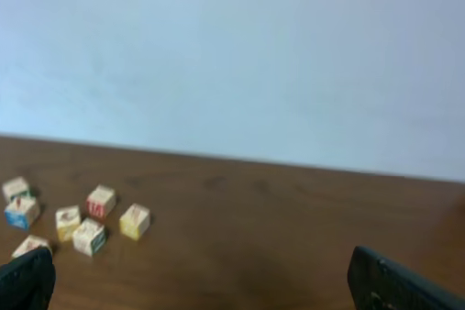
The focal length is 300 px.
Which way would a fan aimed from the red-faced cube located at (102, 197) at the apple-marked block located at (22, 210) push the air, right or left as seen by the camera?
Left.
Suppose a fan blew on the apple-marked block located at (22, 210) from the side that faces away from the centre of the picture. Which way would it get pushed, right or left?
Right.
